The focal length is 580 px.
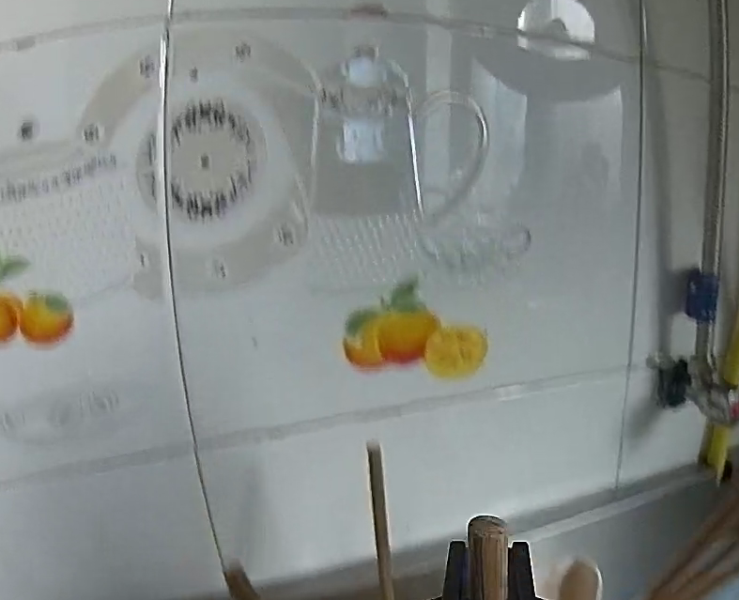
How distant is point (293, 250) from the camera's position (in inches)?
13.22

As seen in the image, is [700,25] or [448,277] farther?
[700,25]

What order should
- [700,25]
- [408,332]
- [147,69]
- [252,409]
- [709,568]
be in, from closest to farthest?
1. [709,568]
2. [147,69]
3. [252,409]
4. [408,332]
5. [700,25]

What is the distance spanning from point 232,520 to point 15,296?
0.195 m

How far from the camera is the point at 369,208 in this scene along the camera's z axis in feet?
1.132

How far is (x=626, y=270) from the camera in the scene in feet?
1.352

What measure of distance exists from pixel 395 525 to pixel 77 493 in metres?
0.220

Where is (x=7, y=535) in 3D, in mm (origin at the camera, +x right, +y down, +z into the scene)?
(-242, 131, 298)

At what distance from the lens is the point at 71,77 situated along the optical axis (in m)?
0.278

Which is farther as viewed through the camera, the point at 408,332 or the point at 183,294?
the point at 408,332

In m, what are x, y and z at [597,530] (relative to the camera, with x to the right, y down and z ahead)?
(0.181, 0.183, 0.412)

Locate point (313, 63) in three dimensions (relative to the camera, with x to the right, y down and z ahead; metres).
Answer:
(-0.038, -0.139, 0.320)

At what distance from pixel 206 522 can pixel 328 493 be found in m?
0.084

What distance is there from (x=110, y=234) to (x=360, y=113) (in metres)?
0.157

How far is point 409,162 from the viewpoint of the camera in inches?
13.70

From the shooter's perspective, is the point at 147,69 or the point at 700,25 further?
the point at 700,25

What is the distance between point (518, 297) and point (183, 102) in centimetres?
25.0

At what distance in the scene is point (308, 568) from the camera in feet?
1.208

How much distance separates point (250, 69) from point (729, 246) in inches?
16.29

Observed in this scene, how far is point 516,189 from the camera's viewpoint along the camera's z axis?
0.373 metres

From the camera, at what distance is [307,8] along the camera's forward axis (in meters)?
0.313

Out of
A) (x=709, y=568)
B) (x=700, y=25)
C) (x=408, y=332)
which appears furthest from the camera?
(x=700, y=25)

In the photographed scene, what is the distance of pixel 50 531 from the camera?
30.8 cm
